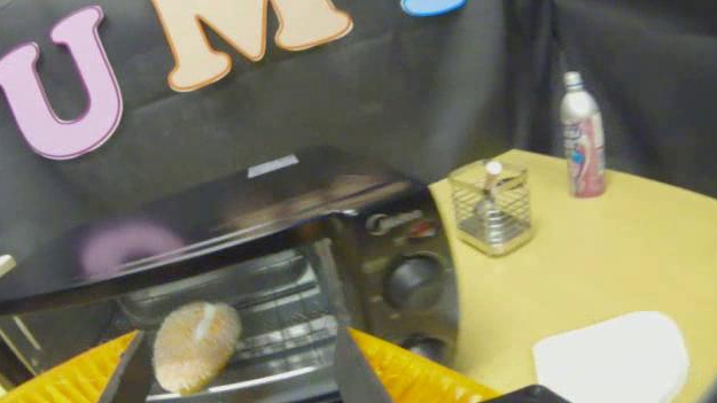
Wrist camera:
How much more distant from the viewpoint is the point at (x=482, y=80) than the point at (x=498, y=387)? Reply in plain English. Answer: Looks like 46.9cm.
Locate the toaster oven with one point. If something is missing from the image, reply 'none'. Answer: (x=305, y=219)
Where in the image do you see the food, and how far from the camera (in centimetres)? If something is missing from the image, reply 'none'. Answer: (x=195, y=346), 23.5cm
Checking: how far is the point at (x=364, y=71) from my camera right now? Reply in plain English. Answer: 65.3cm.
